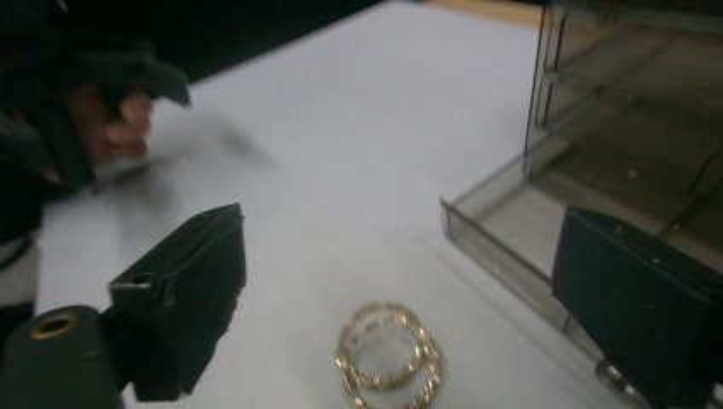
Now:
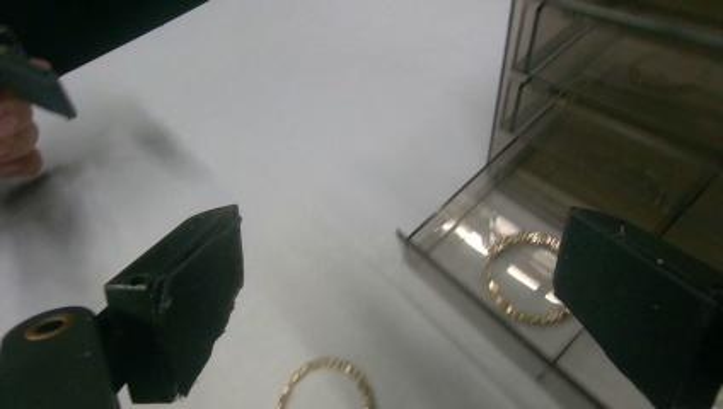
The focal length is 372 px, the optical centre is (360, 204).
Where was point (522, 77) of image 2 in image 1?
[553, 77]
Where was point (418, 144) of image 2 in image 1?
[462, 150]
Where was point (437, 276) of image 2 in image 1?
[474, 238]
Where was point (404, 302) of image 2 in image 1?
[444, 268]
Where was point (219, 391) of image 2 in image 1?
[277, 325]
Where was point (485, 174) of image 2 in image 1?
[521, 167]
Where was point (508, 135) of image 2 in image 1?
[542, 132]
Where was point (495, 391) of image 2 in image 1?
[523, 340]
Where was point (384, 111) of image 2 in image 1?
[434, 126]
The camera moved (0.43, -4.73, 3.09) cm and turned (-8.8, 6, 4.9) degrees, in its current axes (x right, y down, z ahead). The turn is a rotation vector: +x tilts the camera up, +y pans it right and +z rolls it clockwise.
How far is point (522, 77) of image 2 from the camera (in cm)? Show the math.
In image 1: (553, 77)
Lens distortion: small
Without the rotation = (553, 77) rotated by (8.8, -6, -4.9) degrees = (503, 2)
Shift in y = 2 - 77 = -75 px
Pixels from centre = 2 - 204 = -202 px
Depth = (focal length * move down - pixels from centre * move ahead) / shift = (372 * (-4.73) - (-202) * 3.09) / (-75) = (-1759.56 - (-624.18)) / (-75) = -1135.38 / (-75) = 15.1 cm
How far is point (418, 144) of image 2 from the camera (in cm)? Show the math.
In image 1: (462, 150)
Lens distortion: small
Without the rotation = (462, 150) rotated by (8.8, -6, -4.9) degrees = (417, 85)
Shift in y = 85 - 144 = -59 px
Pixels from centre = 85 - 204 = -119 px
Depth = (focal length * move down - pixels from centre * move ahead) / shift = (372 * (-4.73) - (-119) * 3.09) / (-59) = (-1759.56 - (-367.71)) / (-59) = -1391.85 / (-59) = 23.6 cm
